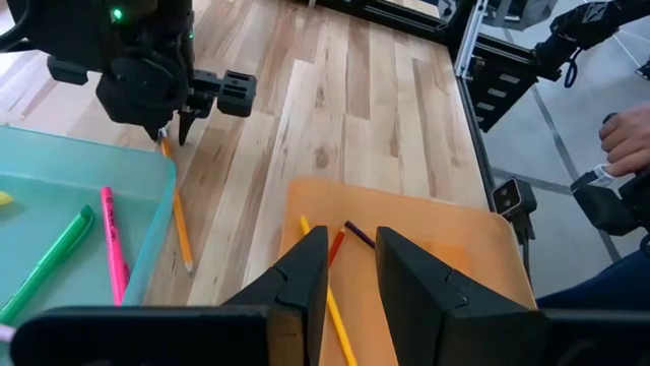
Operator: Q: in the gripper frame, how should the end effector translate to align with the magenta pink pen seen at <118, 268>? Roughly is fine.
Robot: left by 19 cm and down by 11 cm
Operator: What forward advance puts the fingertips level with the orange tray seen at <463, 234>? Roughly is fine.
Robot: approx. 26 cm
Operator: What's the camera depth reading for the green pen seen at <68, 239>? Roughly is fine.
Robot: approx. 29 cm
Operator: Am I, at my fingertips, closer than 40 cm to the dark pencil seen at <350, 225>? Write 1 for yes and 0 for no.
Robot: 1
Operator: how far is the hand from the orange pencil seen at <184, 240> at the finger tips
Roughly is fine.
Robot: approx. 26 cm
Operator: How far should I advance the hand so its fingertips are level with the magenta pink pen seen at <118, 268>? Roughly is fine.
Robot: approx. 15 cm
